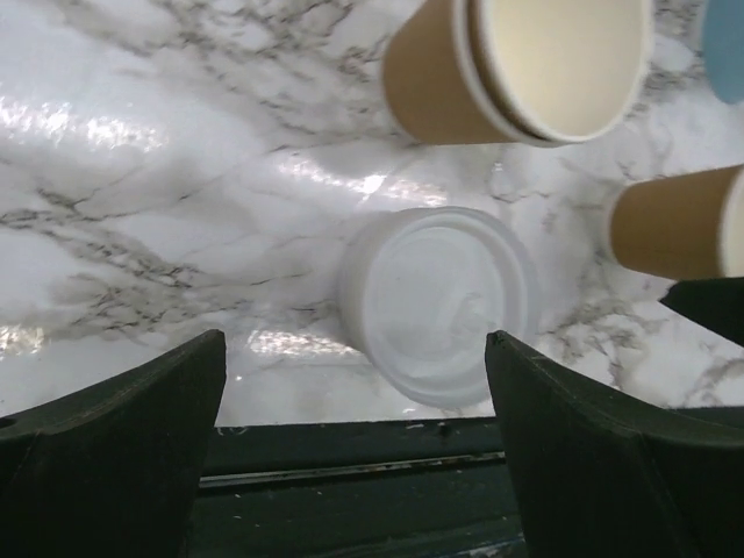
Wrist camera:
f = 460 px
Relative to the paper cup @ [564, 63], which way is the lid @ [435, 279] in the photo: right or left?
left

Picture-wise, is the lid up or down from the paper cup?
down

